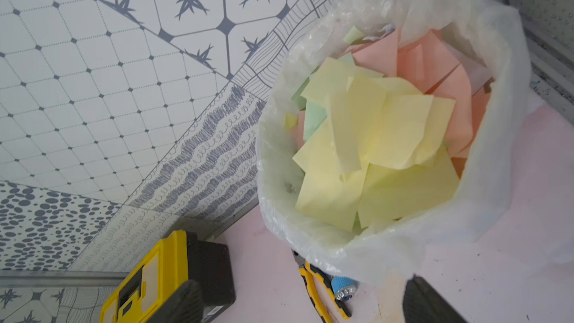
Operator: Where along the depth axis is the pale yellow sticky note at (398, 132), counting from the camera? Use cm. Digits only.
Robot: 19.1
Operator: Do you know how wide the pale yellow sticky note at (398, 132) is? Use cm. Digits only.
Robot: 3.2
